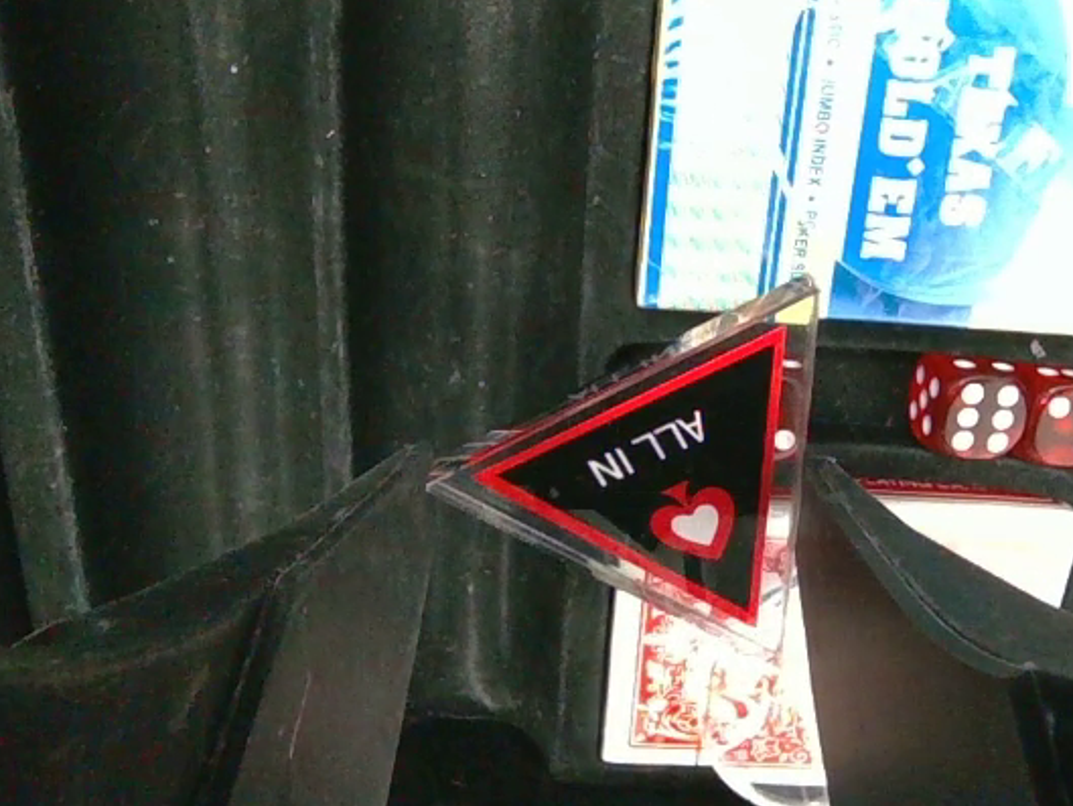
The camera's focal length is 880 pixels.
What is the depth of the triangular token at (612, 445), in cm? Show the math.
True size: about 4.8 cm
Endpoints: (505, 434), (799, 465)
Apparent size = sqrt((799 - 505)^2 + (465 - 434)^2) = 296 px
Distance = focal length * true size / apparent size = 880 * 4.8 / 296 = 14.3 cm
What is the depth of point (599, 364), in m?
0.16
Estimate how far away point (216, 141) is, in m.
0.15
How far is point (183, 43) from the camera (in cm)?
14.5
